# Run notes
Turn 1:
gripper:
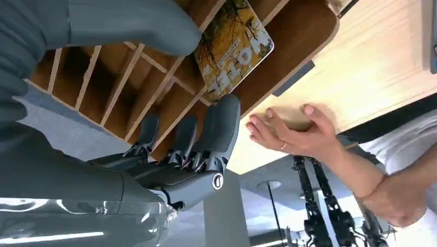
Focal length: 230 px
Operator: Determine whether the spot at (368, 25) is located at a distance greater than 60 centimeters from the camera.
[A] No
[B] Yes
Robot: [A]
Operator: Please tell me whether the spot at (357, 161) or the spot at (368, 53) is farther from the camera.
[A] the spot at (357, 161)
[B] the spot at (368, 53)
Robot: [A]
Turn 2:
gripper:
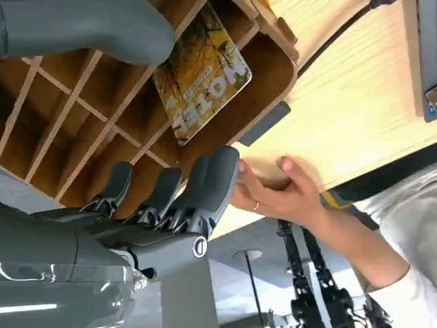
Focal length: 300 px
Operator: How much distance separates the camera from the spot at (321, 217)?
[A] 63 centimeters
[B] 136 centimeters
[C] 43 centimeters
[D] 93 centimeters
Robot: [C]
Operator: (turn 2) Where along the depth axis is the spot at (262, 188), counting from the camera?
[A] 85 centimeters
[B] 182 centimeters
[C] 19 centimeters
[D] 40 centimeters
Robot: [D]
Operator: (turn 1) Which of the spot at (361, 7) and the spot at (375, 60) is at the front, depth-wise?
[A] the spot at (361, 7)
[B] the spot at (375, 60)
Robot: [A]
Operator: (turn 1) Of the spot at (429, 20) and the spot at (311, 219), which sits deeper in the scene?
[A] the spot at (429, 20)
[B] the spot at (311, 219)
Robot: [B]
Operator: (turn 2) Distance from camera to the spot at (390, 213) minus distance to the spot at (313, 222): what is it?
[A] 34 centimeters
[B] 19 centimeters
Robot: [A]
